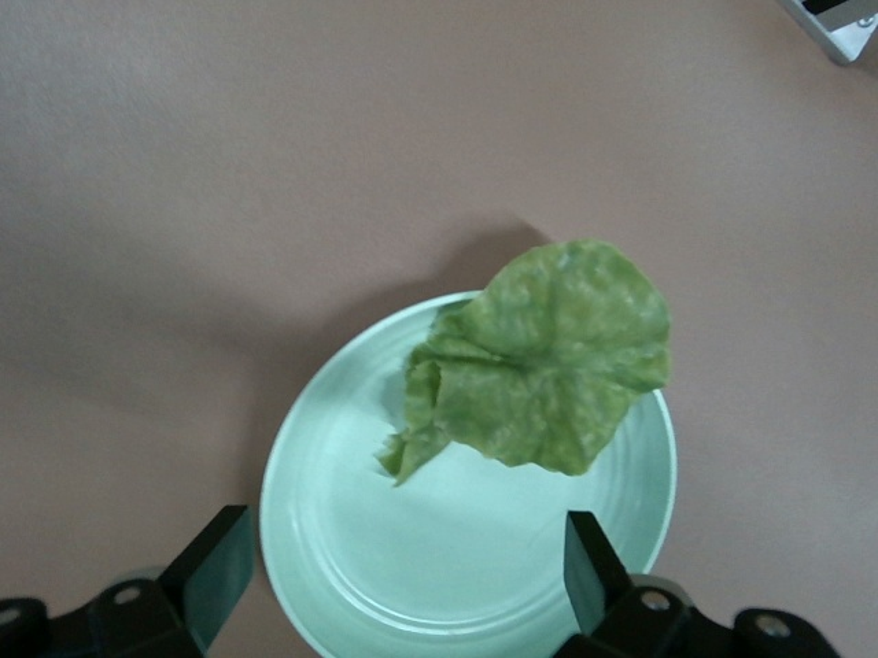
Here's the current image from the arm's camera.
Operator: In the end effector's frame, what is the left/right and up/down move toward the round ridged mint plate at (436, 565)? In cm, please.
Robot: 0.7 centimetres to the right, then 6.1 centimetres down
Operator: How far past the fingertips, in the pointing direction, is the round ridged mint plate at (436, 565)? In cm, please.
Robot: 9.4 centimetres
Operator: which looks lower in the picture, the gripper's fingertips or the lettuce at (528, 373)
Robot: The gripper's fingertips
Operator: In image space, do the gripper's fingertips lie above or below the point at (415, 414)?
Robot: Below
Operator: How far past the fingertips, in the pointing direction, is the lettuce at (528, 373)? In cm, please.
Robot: 8.2 centimetres
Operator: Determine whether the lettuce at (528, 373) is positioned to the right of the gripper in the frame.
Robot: Yep
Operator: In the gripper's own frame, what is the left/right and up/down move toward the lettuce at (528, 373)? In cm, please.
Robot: 4.9 centimetres to the right, then 3.8 centimetres up
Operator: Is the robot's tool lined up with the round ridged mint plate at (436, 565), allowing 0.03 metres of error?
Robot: Nope
